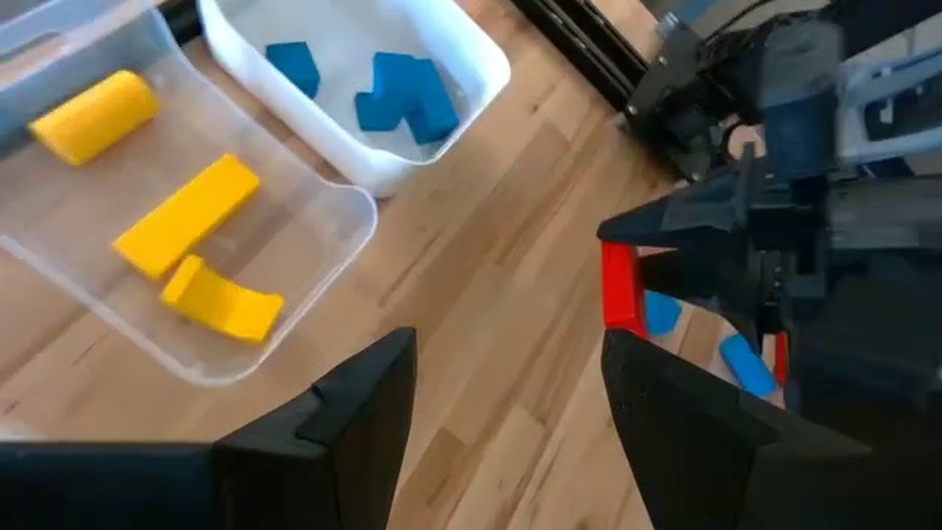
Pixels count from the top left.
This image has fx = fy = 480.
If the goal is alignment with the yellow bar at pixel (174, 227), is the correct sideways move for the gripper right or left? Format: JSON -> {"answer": "left"}
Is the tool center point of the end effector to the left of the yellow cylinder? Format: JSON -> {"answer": false}
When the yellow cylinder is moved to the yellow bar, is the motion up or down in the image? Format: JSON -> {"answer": "down"}
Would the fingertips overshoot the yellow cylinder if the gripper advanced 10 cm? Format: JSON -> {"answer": false}
